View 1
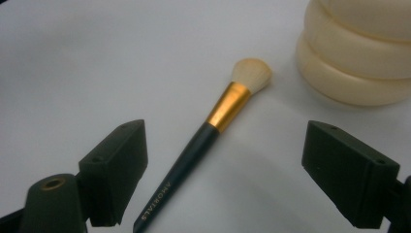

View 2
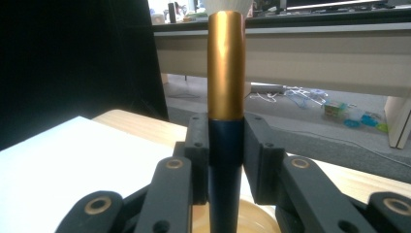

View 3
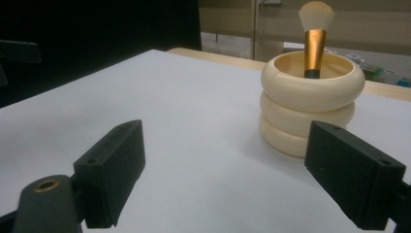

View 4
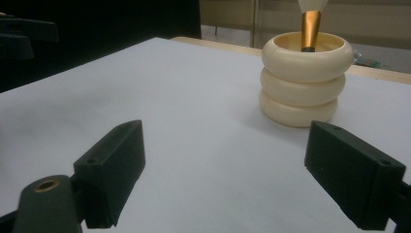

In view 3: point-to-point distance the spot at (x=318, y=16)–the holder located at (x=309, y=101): 10.6 cm.
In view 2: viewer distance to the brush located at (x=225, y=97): 8.1 cm.
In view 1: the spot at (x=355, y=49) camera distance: 13.0 cm.
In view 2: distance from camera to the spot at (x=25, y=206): 28.4 cm.
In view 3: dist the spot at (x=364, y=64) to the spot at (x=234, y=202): 199.9 cm.
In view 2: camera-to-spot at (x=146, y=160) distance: 34.4 cm.
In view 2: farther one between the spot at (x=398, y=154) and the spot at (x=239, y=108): The spot at (x=398, y=154).
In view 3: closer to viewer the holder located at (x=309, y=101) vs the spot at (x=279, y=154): The holder located at (x=309, y=101).
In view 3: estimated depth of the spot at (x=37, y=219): 4.7 cm.
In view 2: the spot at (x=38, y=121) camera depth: 86.8 cm.
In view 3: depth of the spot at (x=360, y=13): 118.8 cm.
